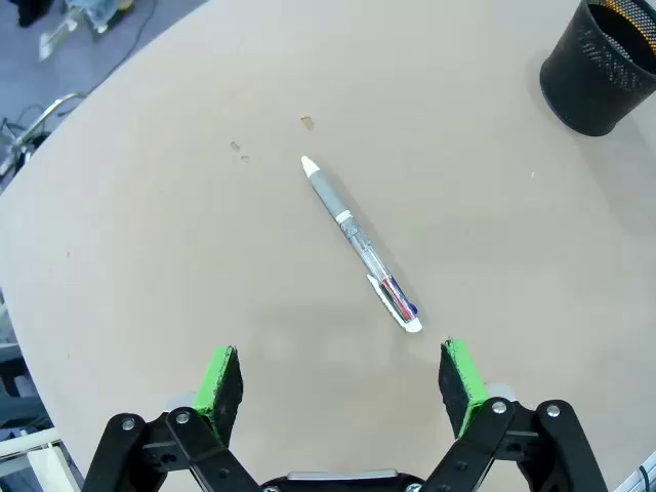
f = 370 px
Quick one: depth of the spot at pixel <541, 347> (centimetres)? Approximately 22.1 centimetres.
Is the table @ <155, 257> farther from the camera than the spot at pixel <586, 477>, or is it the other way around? The table @ <155, 257> sits farther back.
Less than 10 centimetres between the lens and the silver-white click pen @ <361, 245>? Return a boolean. false
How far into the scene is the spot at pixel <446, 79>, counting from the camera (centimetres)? I'd say 25.2 centimetres.
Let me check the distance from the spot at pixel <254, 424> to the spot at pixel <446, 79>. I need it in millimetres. approx 292 millimetres
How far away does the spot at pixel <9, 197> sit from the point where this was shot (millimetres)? Roughly 303 millimetres from the viewpoint.
